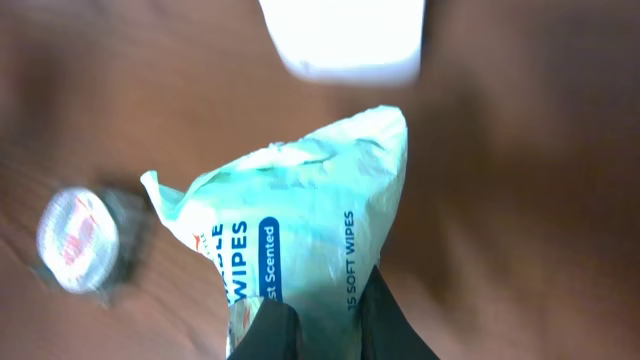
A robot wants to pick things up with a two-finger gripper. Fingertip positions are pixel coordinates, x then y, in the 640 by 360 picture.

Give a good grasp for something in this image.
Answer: [[89, 302], [111, 179]]

